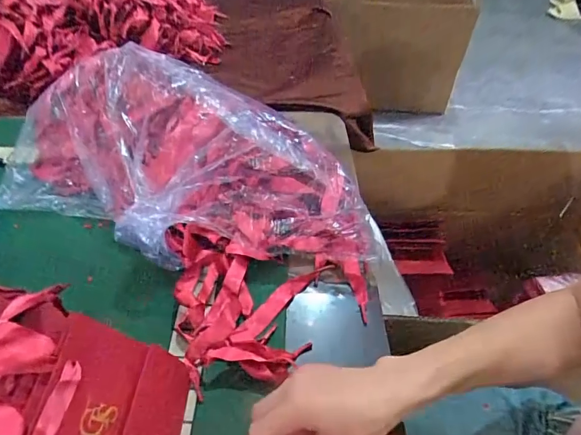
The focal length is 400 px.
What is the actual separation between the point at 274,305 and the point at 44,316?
8.91 inches

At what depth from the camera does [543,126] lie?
4.801ft

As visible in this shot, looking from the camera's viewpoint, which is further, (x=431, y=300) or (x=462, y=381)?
(x=431, y=300)

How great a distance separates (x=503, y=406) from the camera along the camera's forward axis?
0.465 meters

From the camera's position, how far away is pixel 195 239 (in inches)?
18.47

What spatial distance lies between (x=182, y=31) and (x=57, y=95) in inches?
16.13

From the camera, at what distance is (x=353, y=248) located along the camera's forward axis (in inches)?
18.42

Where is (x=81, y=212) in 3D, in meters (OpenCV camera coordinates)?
(-0.288, -0.006, 0.542)

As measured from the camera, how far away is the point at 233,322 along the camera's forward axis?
0.419 meters

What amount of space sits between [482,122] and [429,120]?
195mm

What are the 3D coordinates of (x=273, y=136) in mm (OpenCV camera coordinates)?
(-21, -102, 501)

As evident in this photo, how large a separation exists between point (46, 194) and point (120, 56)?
0.216 meters

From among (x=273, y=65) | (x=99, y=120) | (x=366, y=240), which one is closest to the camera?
(x=366, y=240)

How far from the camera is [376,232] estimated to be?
0.724m

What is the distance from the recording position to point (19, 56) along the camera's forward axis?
724mm

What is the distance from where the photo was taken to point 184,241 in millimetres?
461

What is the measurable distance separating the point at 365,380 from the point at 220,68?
701 mm

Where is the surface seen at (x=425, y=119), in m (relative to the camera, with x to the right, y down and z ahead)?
(0.501, -0.367, 1.490)

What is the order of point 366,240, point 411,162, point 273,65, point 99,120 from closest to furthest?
1. point 366,240
2. point 99,120
3. point 411,162
4. point 273,65

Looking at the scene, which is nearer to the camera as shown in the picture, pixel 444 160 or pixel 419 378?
pixel 419 378

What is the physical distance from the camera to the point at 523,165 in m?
0.775

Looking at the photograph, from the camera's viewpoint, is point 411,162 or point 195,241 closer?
point 195,241

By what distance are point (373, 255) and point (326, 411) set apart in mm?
192
